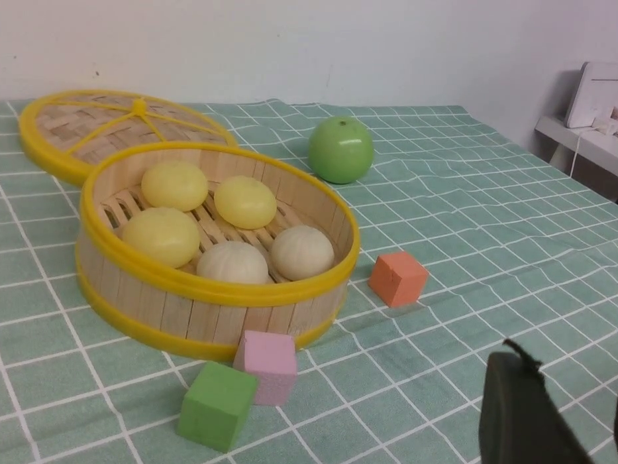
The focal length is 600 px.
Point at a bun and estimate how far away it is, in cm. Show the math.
Location: (234, 261)
Opposite edges: (199, 258), (267, 264)
Size in pixels = √((267 - 199)² + (264 - 258)²) = 68 px
Real size ≈ 4.9 cm
Distance from the camera = focal length · real size / size in pixels = 600 · 4.9 / 68 = 43.2 cm
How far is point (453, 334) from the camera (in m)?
0.528
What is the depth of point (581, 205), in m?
0.914
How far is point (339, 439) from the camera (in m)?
0.391
